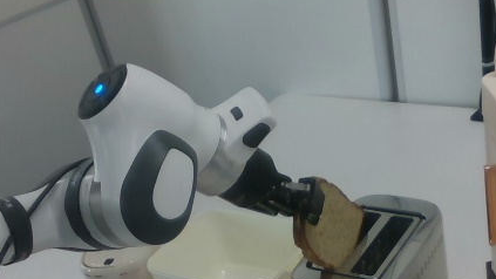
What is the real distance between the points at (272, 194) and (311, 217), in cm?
8.7
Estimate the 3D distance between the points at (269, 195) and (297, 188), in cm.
3.9
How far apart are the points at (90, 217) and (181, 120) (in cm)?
13.4
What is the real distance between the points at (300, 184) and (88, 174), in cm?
25.6
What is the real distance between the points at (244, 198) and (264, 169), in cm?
4.1
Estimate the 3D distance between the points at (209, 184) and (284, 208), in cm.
13.5
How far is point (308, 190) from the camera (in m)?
0.846
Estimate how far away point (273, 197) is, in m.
0.864
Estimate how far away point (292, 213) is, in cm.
93.0
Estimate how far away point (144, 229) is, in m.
0.687
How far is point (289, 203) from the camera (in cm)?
89.3
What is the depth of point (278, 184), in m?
0.842
